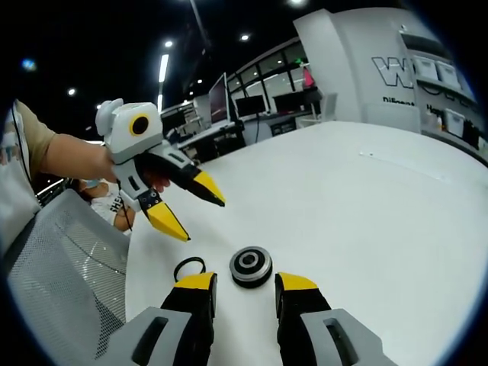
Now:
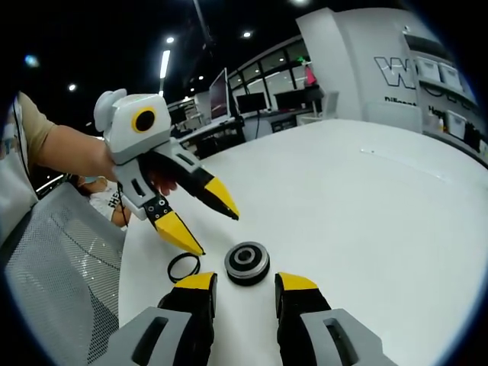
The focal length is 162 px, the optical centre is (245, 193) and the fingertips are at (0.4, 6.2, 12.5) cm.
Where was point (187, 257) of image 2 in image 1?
[192, 261]
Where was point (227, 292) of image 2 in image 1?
[231, 294]
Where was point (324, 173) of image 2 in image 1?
[323, 177]
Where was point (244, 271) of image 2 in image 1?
[248, 274]
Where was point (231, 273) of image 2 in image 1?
[236, 276]
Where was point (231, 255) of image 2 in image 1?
[236, 260]
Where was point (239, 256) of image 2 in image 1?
[243, 260]
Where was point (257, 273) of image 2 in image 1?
[260, 276]
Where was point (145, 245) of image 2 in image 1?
[149, 248]
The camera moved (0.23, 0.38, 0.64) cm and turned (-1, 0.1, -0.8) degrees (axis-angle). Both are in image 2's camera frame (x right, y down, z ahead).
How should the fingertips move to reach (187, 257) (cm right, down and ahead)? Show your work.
Same point in image 1: (192, 261)
Lens distortion: small
Without the rotation = (192, 261) rotated by (1, -0.1, 0.8) degrees = (191, 257)
Disparity in x = 191 − 187 = 4 px, too small to triangulate
Estimated depth ≈ 18.2 cm
Right of the camera ≈ -7.4 cm
Down from the camera ≈ 8.0 cm
Offset = (right, down, depth) − fingertips = (-7.4, 8.0, 18.2) − (0.4, 6.2, 12.5) = (-7.8, 1.8, 5.7) cm
Would the fingertips close on that exact spot? no
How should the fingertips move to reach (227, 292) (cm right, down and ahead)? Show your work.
Same point in image 1: (231, 294)
Lens distortion: too large to triangulate
Estimated depth ≈ 13.1 cm
Right of the camera ≈ -1.7 cm
Down from the camera ≈ 9.3 cm
Offset = (right, down, depth) − fingertips = (-1.7, 9.3, 13.1) − (0.4, 6.2, 12.5) = (-2.1, 3.1, 0.6) cm
Would the fingertips close on that exact spot? no
